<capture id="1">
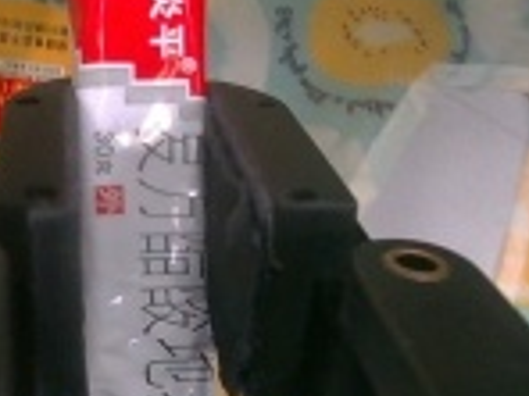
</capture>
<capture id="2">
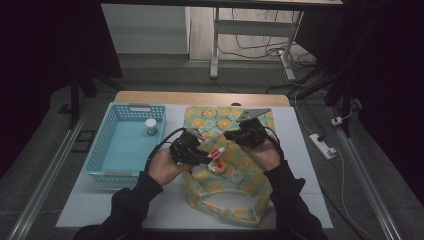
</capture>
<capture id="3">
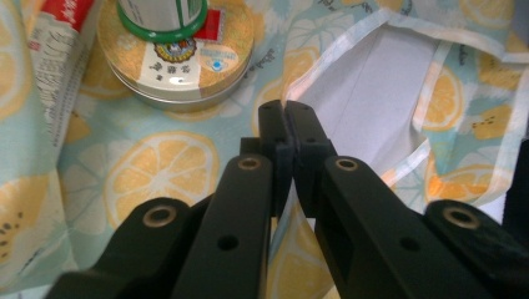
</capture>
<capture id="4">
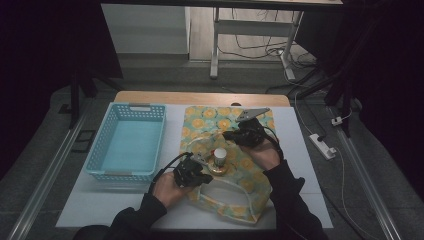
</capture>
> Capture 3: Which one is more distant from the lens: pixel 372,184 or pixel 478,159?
pixel 478,159
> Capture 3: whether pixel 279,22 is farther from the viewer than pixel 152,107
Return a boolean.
true
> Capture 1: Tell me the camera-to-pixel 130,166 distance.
88 millimetres
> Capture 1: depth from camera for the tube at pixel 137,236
88 millimetres
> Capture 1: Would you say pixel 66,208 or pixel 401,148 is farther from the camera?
pixel 401,148
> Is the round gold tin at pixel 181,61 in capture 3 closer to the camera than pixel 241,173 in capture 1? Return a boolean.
false
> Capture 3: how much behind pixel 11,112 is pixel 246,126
65 millimetres
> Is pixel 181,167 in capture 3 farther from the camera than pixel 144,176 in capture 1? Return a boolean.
true
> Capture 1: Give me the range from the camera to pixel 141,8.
89 millimetres
